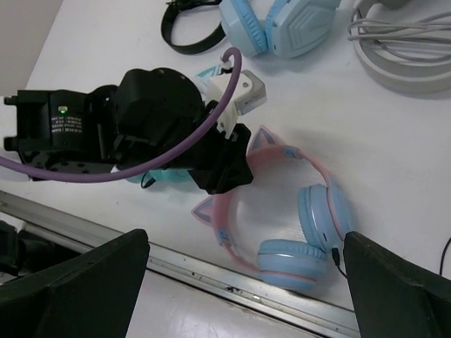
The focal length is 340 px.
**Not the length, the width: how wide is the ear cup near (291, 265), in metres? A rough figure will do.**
0.06 m

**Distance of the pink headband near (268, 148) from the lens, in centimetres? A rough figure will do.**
50 cm

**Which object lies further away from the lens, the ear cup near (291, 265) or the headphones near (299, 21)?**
the headphones

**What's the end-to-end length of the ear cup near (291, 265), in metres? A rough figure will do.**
0.08 m

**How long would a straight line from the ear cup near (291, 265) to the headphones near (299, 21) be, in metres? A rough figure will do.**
0.33 m

